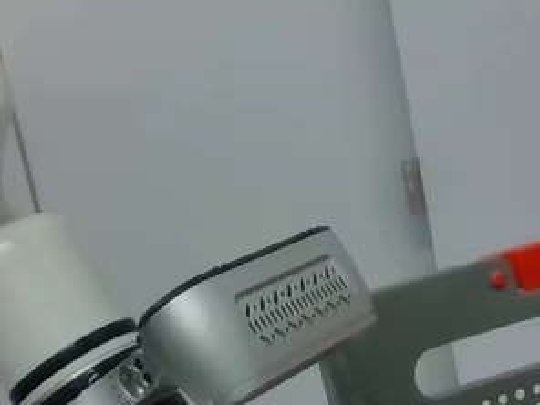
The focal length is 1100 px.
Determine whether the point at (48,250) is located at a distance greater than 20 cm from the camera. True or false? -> True.
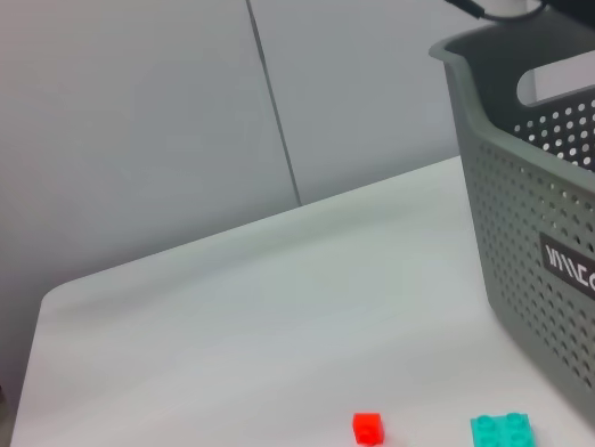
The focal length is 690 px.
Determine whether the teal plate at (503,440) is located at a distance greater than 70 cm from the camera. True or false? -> False.
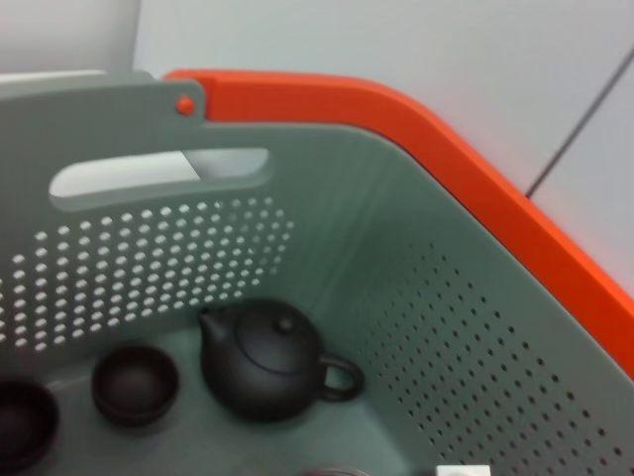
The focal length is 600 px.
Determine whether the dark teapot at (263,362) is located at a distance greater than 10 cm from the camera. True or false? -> True.
